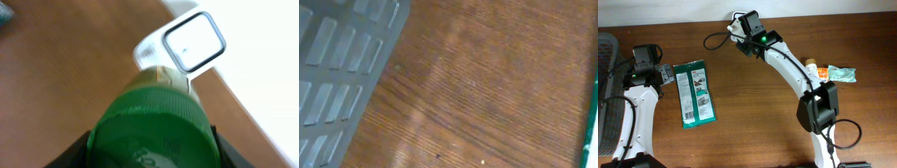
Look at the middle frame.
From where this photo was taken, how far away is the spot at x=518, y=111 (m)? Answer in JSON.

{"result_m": 0.272}

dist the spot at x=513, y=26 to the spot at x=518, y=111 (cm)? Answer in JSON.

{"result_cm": 6.8}

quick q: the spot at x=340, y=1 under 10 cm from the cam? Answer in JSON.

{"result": false}

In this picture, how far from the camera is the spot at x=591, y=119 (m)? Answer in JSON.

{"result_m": 0.247}

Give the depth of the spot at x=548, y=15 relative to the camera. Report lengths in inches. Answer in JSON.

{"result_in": 10.7}

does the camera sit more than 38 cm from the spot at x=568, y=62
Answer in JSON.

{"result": false}

